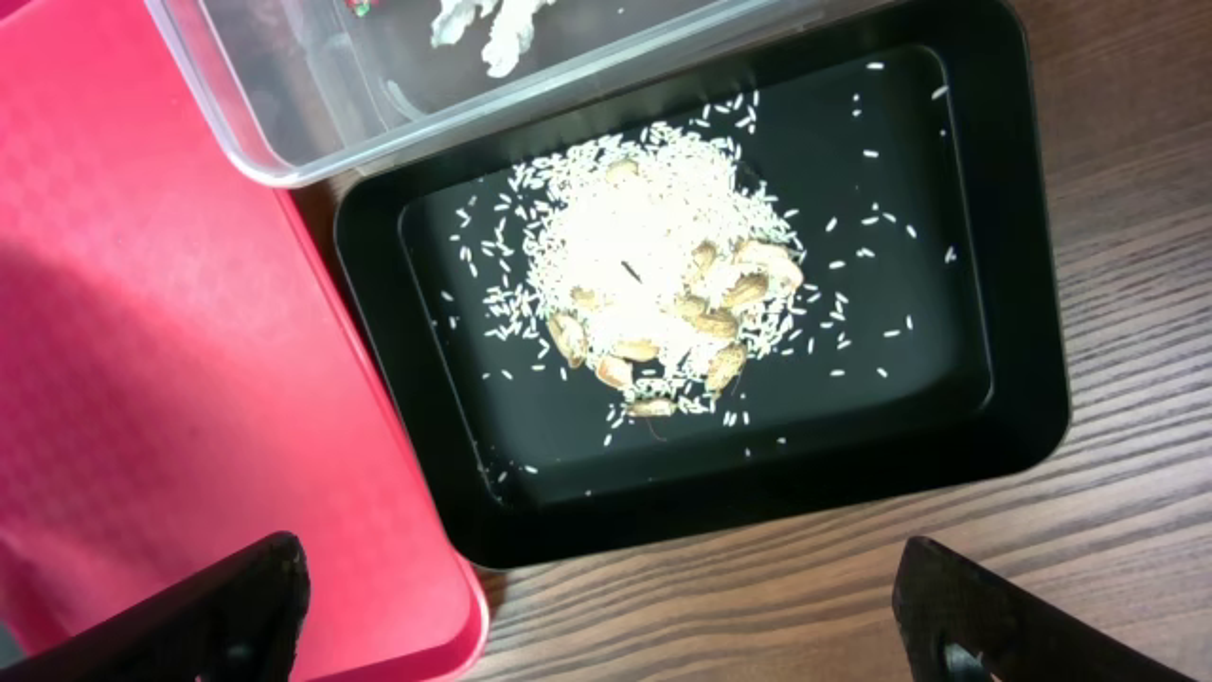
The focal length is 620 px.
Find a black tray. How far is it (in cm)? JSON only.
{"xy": [860, 436], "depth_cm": 28.6}
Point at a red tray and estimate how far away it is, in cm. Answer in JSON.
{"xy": [199, 432], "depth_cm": 33.3}
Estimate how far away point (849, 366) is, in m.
0.279
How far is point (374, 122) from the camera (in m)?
0.275
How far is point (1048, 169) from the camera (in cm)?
25.1
